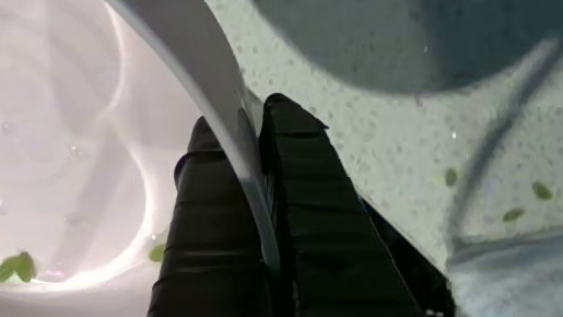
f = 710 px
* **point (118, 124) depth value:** 0.136m.
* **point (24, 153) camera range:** 0.141m.
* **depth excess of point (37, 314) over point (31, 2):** 0.028m.
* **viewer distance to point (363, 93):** 0.281m.
